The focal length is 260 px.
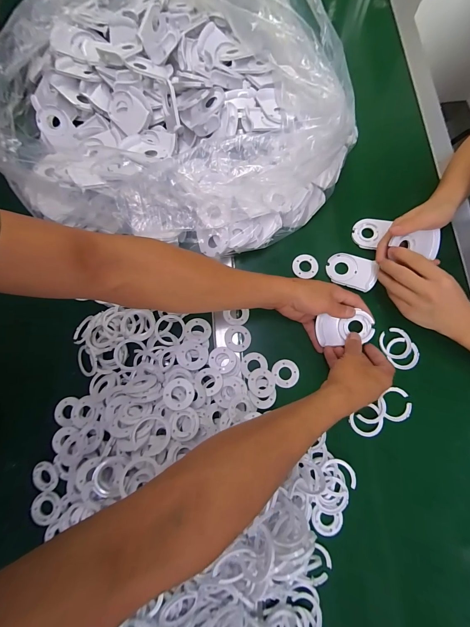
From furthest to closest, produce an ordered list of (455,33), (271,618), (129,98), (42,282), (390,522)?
1. (455,33)
2. (129,98)
3. (390,522)
4. (271,618)
5. (42,282)

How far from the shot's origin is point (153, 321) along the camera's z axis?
1.468ft

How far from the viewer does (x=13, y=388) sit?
47.4 cm

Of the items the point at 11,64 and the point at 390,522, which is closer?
the point at 390,522

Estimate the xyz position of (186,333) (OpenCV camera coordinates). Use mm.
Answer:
(-81, 34, 442)

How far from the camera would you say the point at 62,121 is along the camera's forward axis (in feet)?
1.701

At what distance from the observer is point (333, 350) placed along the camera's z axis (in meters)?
0.411

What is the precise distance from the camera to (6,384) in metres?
0.472

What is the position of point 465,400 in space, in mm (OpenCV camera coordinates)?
(389, 147, 438)

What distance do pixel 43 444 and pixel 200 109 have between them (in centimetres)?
63.2

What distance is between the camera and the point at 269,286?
378mm

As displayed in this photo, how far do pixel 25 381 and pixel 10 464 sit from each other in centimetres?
13.3

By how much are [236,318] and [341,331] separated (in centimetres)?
17.0

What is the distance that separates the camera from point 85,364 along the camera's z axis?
1.424 ft

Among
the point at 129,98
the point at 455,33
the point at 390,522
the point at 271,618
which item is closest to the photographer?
the point at 271,618

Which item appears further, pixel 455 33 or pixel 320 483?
pixel 455 33

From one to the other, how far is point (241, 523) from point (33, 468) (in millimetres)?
379

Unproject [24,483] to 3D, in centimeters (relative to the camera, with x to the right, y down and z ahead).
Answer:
(-32.2, 26.1, 41.1)

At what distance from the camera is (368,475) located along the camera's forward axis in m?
0.478

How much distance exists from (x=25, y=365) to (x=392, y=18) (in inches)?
42.14

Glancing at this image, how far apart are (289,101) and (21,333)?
25.12 inches

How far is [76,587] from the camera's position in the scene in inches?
6.75

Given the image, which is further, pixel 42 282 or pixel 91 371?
pixel 91 371
